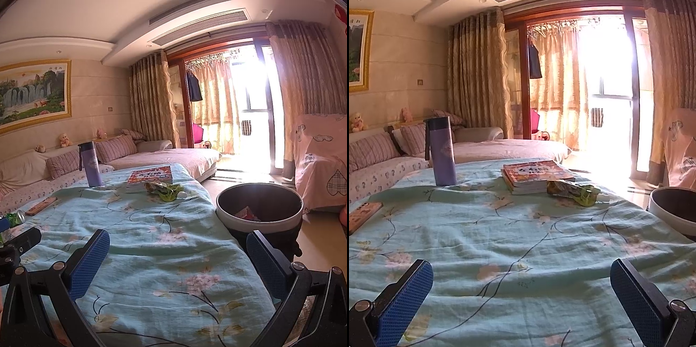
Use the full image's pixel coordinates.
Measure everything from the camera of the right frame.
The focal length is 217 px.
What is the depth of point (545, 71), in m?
3.430
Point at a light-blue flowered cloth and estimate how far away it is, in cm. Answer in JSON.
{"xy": [530, 248], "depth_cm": 30.6}
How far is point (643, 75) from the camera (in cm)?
176.1
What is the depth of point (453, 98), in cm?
279.2
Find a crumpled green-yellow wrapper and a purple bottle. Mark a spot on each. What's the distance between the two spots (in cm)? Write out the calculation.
Crumpled green-yellow wrapper: at (573, 191), depth ≈ 46.0 cm
Purple bottle: at (442, 150), depth ≈ 52.9 cm
Offset across the image ≈ 33.6 cm
Depth offset = 52.9 - 46.0 = 6.9 cm
Total distance = √(offset across the image² + depth offset²) = √(33.6² + 6.9²) = 34.3 cm
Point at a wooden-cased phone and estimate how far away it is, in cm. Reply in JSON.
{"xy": [358, 219], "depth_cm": 39.6}
